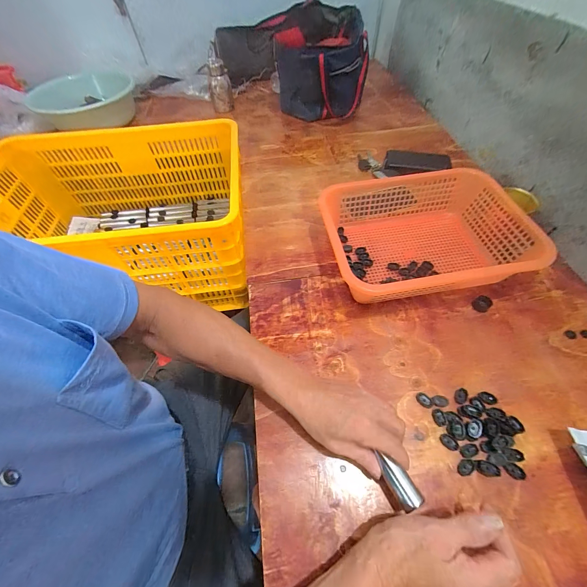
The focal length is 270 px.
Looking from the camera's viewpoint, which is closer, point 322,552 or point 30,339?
point 30,339

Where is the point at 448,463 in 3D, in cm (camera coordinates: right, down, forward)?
(19.4, 21.4, 34.2)

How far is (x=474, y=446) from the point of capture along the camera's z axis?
0.35 m

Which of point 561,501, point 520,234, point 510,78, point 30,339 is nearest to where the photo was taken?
point 30,339

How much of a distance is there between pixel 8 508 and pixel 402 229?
2.030 ft

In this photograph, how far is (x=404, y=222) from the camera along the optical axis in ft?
1.88

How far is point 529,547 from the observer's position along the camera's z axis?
0.968 ft

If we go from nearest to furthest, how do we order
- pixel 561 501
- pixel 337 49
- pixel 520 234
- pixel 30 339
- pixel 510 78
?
1. pixel 30 339
2. pixel 561 501
3. pixel 520 234
4. pixel 510 78
5. pixel 337 49

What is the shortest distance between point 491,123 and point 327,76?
446mm

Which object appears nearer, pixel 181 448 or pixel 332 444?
pixel 332 444

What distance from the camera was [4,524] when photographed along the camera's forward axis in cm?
15.3

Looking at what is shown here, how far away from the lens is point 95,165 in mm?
756

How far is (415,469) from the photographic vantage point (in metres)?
0.34

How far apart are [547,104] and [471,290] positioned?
1.306ft

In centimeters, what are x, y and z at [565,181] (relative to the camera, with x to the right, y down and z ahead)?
(49.4, -20.3, 49.5)

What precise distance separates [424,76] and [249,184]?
65.3 cm

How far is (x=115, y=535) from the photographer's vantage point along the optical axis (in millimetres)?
227

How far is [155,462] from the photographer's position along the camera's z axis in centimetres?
30.9

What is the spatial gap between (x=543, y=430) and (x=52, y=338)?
568mm

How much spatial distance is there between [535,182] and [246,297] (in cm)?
68.2

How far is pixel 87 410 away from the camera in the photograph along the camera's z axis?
237 millimetres

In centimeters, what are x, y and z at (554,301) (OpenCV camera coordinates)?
(44.8, 1.3, 46.7)

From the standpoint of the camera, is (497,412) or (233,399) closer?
(497,412)
